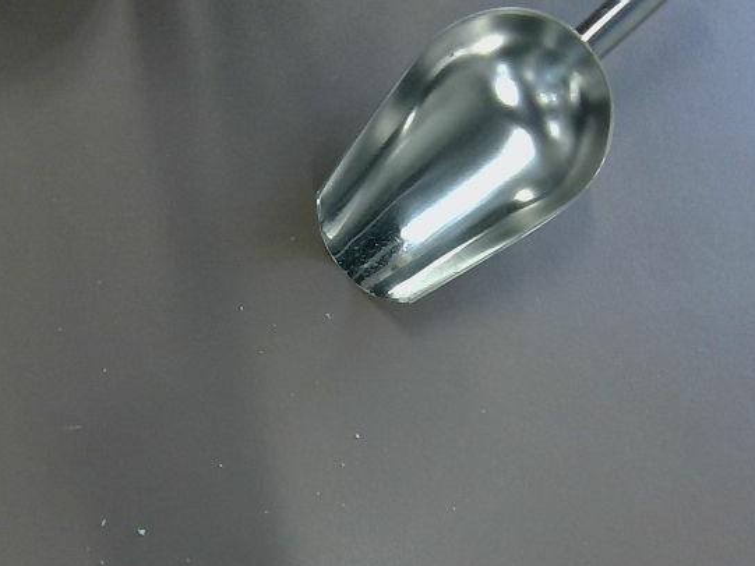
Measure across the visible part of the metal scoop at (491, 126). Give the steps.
Physical span ≈ 9.6 cm
Edge pixels: (418, 59), (573, 200)
Span in the image = √((573 - 418)² + (200 - 59)²) = 210 px
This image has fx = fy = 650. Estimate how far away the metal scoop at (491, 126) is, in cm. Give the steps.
Depth = focal length · physical span / span in the image = 650 · 9.6 / 210 = 29.7 cm
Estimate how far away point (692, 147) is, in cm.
33.4
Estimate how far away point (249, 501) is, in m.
0.325
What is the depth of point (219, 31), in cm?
32.9
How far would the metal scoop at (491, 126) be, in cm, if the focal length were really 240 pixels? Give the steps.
Depth = focal length · physical span / span in the image = 240 · 9.6 / 210 = 11.0 cm
